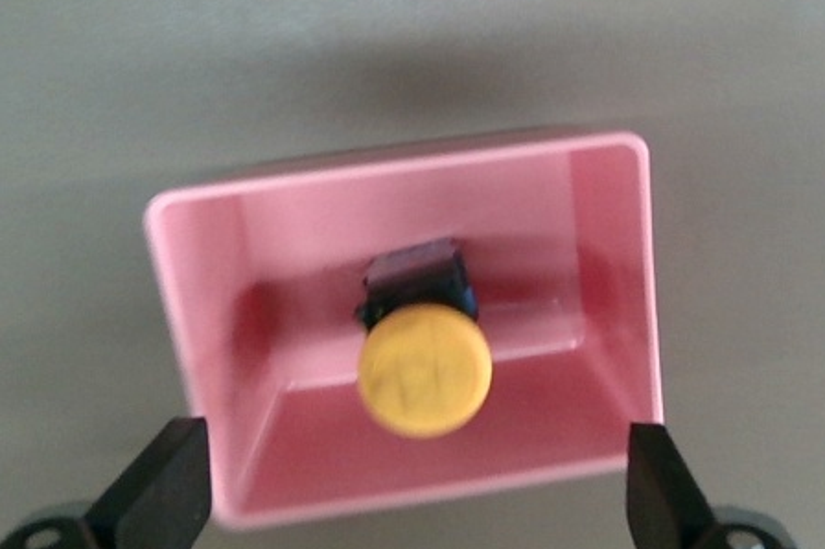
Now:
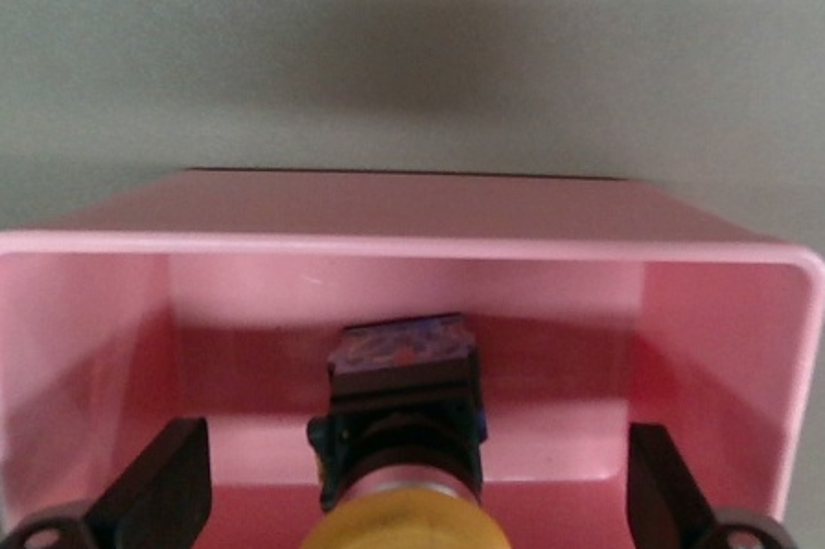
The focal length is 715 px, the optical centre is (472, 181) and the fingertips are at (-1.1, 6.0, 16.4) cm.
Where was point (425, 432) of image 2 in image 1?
[429, 297]
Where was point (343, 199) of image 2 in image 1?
[358, 156]
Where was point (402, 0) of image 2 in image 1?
[375, 31]
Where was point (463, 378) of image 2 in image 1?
[451, 267]
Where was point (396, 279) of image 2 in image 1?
[402, 211]
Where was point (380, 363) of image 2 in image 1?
[397, 269]
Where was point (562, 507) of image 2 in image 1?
[541, 366]
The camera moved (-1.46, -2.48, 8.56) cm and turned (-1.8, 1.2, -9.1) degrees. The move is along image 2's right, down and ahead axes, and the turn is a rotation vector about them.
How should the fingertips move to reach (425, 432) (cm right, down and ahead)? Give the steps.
Same point in image 1: (429, 297)
Lens distortion: small
Corrected for the turn = (429, 297) rotated by (1.8, -1.2, 9.1) degrees = (398, 265)
Parallax in y = 265 - 432 = -167 px
Pixels from centre = 265 - 181 = 84 px
Depth = (focal length × move down - pixels from centre × move ahead) / parallax = (715 × (-2.48) - 84 × 8.56) / (-167) = (-1773.2 - 719.04) / (-167) = -2492.24 / (-167) = 14.9 cm
Right of the camera = (x - centre x) × depth / focal length = (425 - 472) × 14.9 / 715 = -1.0 cm
Down from the camera = (y - centre y) × depth / focal length = (432 - 181) × 14.9 / 715 = 5.2 cm
Offset = (right, down, depth) - fingertips = (-1.0, 5.2, 14.9) - (-1.1, 6.0, 16.4) = (0.1, -0.8, -1.5) cm
Between the fingers? yes
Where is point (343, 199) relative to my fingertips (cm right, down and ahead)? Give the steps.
Same point in image 1: (358, 156)
Lens distortion: small
Corrected for the turn = (358, 156) rotated by (1.8, -1.2, 9.1) degrees = (350, 114)
Parallax in y = 114 - 199 = -85 px
Pixels from centre = 114 - 181 = -67 px
Depth = (focal length × move down - pixels from centre × move ahead) / parallax = (715 × (-2.48) - (-67) × 8.56) / (-85) = (-1773.2 - (-573.52)) / (-85) = -1199.68 / (-85) = 14.1 cm
Right of the camera = (x - centre x) × depth / focal length = (343 - 472) × 14.1 / 715 = -2.5 cm
Down from the camera = (y - centre y) × depth / focal length = (199 - 181) × 14.1 / 715 = 0.4 cm
Offset = (right, down, depth) - fingertips = (-2.5, 0.4, 14.1) - (-1.1, 6.0, 16.4) = (-1.4, -5.6, -2.3) cm
Between the fingers? no
